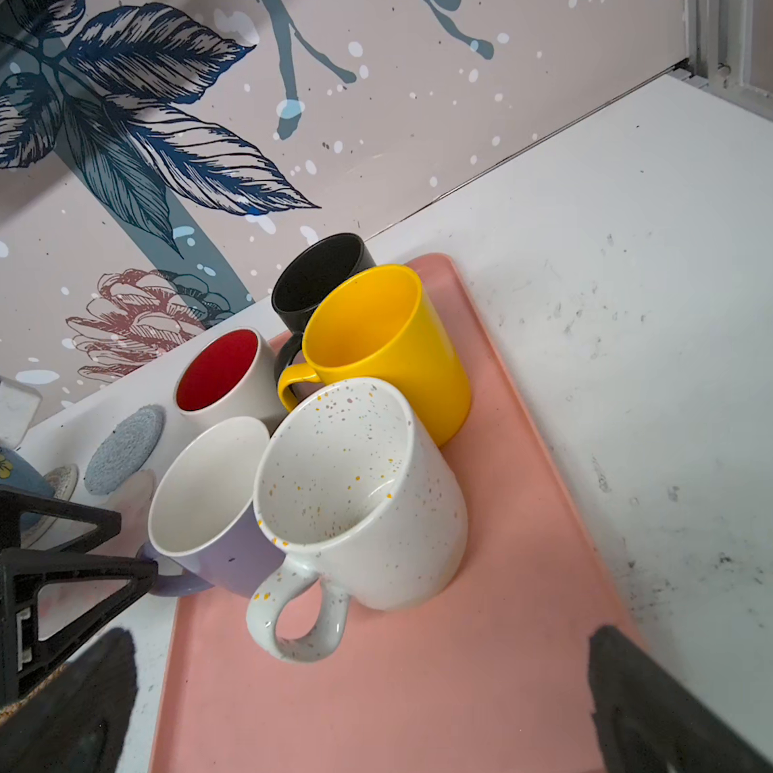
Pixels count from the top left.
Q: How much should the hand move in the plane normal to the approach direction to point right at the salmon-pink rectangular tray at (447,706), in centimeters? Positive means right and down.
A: 4.2, 13.7
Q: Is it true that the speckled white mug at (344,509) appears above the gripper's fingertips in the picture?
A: yes
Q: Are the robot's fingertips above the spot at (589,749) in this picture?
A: yes
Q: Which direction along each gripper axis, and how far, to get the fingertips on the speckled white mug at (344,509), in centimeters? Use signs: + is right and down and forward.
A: -0.9, 10.9, 16.7
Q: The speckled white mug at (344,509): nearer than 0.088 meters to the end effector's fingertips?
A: no
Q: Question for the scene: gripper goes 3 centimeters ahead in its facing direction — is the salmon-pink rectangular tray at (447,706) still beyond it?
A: yes
